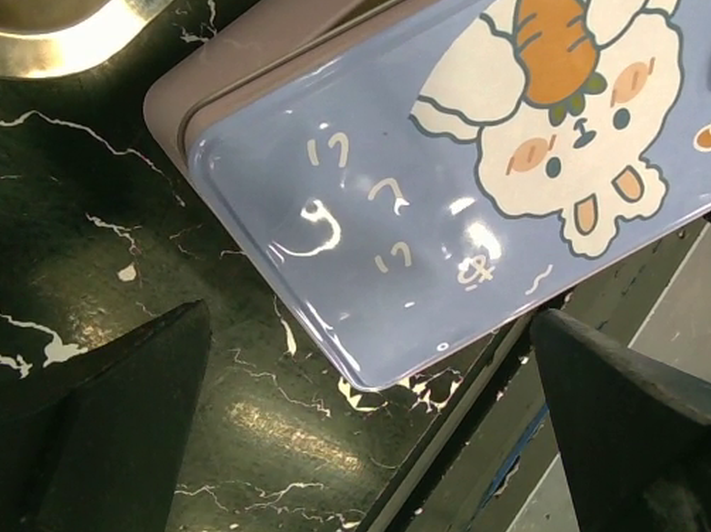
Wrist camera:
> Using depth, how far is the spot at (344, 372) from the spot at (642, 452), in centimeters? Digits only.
10.7
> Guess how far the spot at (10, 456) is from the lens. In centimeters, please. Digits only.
7.1
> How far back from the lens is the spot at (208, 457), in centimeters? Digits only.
22.7
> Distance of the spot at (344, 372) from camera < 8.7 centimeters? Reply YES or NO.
NO
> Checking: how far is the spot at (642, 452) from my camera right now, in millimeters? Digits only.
90
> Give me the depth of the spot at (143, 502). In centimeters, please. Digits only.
11.1
